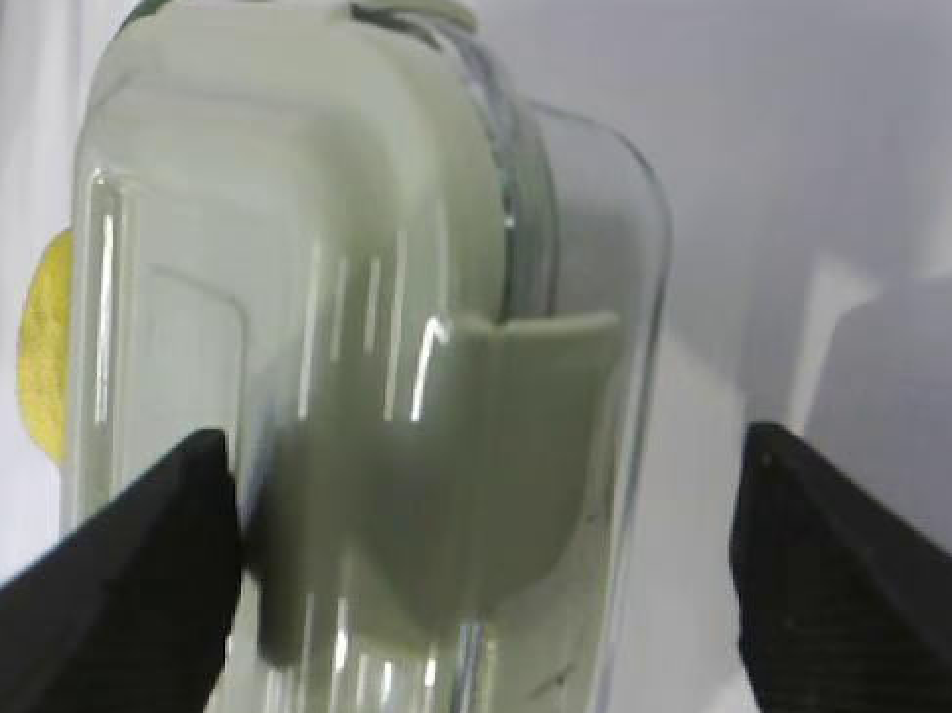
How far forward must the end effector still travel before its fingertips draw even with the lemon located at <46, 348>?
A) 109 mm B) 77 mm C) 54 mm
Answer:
A)
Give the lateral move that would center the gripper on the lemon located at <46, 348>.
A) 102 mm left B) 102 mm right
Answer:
A)
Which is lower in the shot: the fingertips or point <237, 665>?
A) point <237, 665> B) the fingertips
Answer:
A)
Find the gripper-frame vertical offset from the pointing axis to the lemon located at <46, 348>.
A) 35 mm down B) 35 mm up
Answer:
A)
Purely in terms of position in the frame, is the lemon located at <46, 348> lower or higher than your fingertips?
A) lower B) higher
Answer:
B)
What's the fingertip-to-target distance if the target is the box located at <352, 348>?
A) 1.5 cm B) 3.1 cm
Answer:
B)
